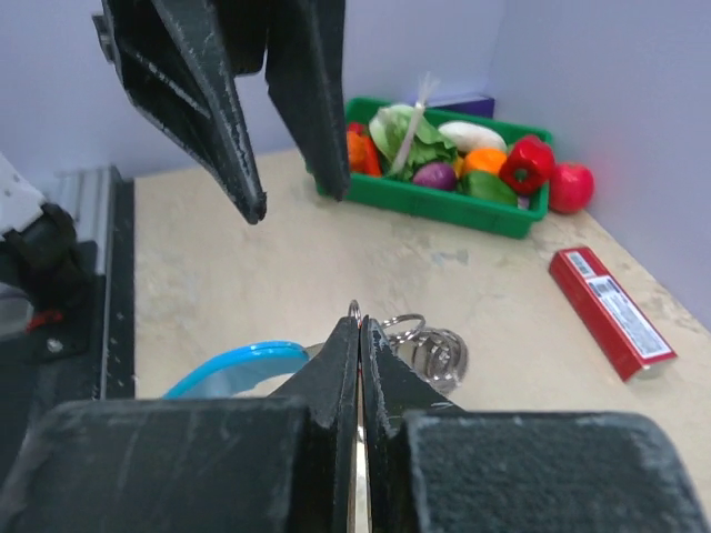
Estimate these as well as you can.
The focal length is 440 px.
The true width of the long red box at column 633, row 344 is 0.063 m.
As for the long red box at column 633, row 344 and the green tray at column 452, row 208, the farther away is the green tray.
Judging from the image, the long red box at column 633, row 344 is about 0.190 m long.
